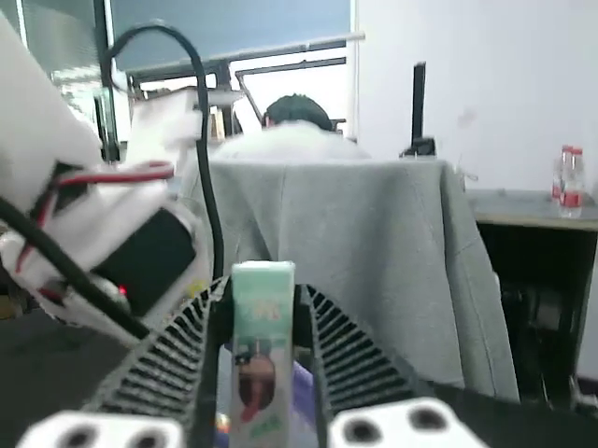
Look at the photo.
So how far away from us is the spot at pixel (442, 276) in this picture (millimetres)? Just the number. 533
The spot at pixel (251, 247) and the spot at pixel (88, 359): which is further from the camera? spot at pixel (251, 247)
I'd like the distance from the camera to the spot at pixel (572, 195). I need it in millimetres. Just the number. 1360
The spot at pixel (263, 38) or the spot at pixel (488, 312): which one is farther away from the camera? spot at pixel (263, 38)
